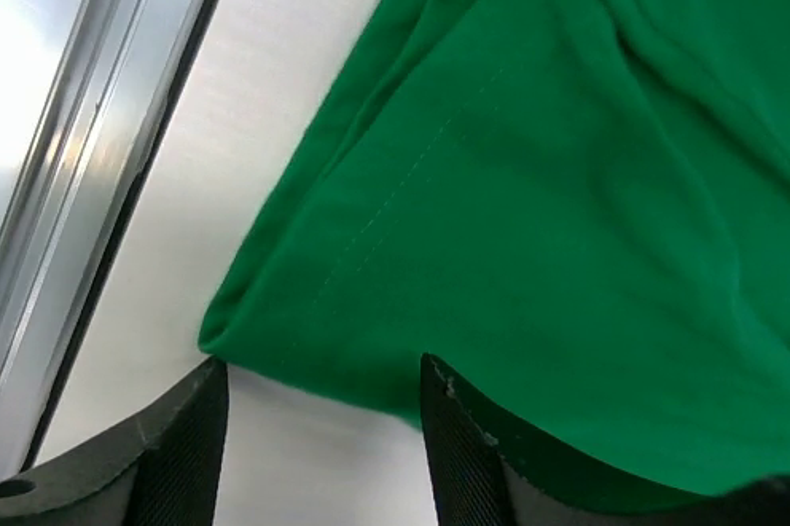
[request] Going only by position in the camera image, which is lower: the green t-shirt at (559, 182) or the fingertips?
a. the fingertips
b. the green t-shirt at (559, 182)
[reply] a. the fingertips
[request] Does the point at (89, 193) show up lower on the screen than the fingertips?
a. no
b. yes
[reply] a. no
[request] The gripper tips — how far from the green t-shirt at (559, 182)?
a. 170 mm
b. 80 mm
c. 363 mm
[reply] b. 80 mm
